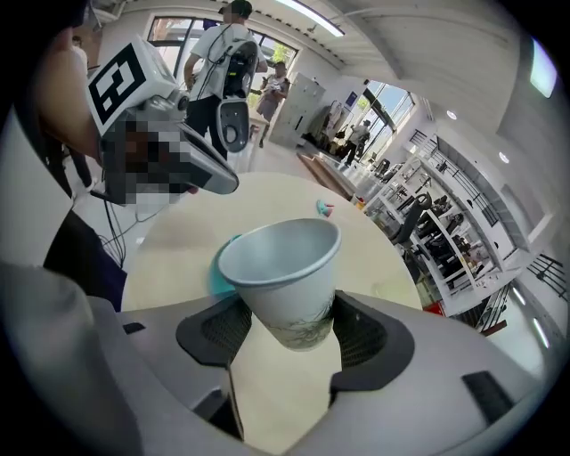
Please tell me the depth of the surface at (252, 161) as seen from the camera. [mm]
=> Approximately 1748 mm.
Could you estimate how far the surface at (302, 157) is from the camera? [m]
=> 3.223 m, roughly.
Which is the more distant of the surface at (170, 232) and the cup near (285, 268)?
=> My answer is the surface at (170, 232).
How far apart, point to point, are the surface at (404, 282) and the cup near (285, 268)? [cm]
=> It comes to 40.6 cm.
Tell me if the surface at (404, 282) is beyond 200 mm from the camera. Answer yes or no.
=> Yes.
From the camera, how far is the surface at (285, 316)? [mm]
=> The depth is 66 mm.
